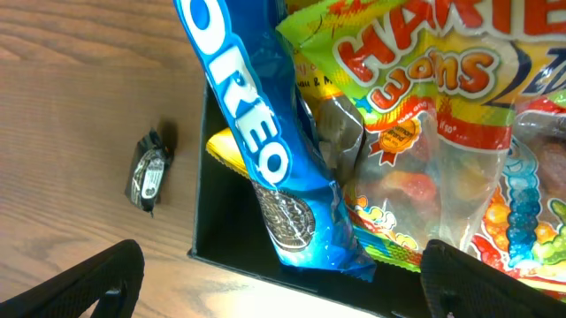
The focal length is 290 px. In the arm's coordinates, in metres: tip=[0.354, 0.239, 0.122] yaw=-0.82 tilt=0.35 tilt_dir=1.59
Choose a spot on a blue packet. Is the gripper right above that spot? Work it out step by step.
Blue packet: at (240, 48)
Where the gripper would land: (303, 214)
Offset right in the picture ~ -0.024 m
Offset up in the picture ~ 0.073 m
Picture right, in the arm's axes = (cos(yaw), sin(yaw)) = (cos(-0.82), sin(-0.82)) = (0.682, -0.731)
Picture up, in the arm's axes = (-sin(yaw), cos(yaw)) = (0.731, 0.682)
Move = offset right * picture right + offset up * picture up = -0.024 * (0.682, -0.731) + 0.073 * (0.731, 0.682) = (0.037, 0.067) m
Goal = tip + move = (0.354, 0.239) + (0.037, 0.067) = (0.391, 0.306) m
Distance to move = sqrt(0.037**2 + 0.067**2) = 0.077 m
Lined up (within 0.02 m)? 0.077 >= 0.02, so no
